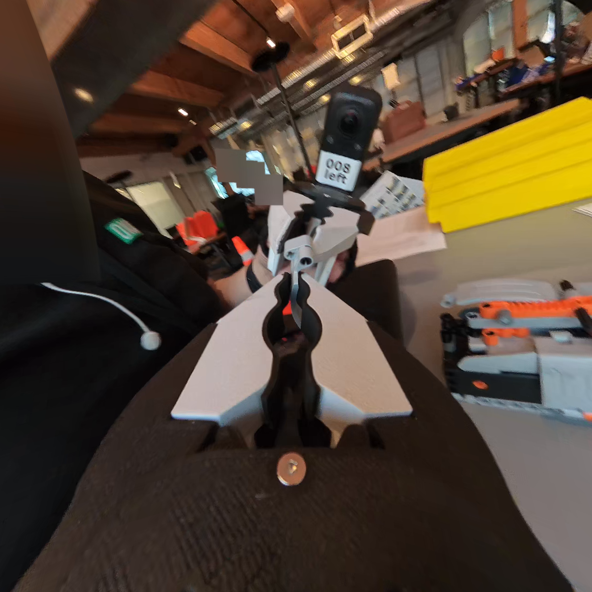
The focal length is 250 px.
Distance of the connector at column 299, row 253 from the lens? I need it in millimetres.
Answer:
It's about 132 mm away.
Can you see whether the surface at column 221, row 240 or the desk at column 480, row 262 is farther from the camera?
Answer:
Looks like the surface at column 221, row 240.
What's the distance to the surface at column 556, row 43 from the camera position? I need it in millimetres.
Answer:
Close to 2023 mm.
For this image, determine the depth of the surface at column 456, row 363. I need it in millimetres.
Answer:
Looks like 171 mm.
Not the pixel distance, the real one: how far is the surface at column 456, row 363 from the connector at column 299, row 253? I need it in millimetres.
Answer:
Estimated: 134 mm.
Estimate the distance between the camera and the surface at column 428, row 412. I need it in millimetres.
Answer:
Looks like 65 mm.
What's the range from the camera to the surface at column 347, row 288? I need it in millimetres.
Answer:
The depth is 356 mm.
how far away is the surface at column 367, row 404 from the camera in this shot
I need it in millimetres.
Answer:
Approximately 66 mm.
